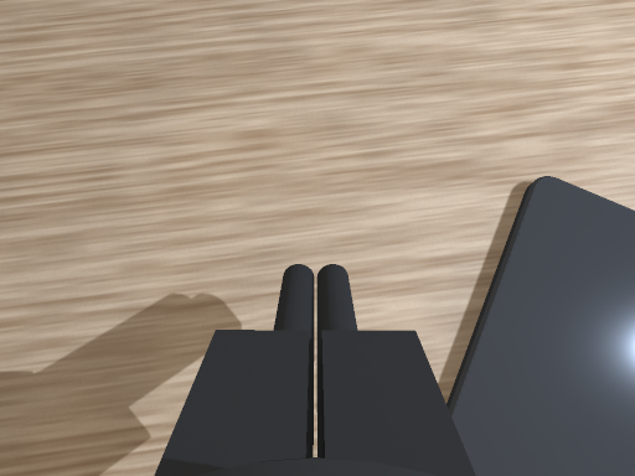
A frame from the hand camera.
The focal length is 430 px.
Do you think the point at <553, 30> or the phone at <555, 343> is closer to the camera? phone at <555, 343>
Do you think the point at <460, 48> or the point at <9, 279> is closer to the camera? point at <9, 279>
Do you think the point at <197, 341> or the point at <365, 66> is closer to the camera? point at <197, 341>
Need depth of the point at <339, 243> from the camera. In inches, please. 7.7
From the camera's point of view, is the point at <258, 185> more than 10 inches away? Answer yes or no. no
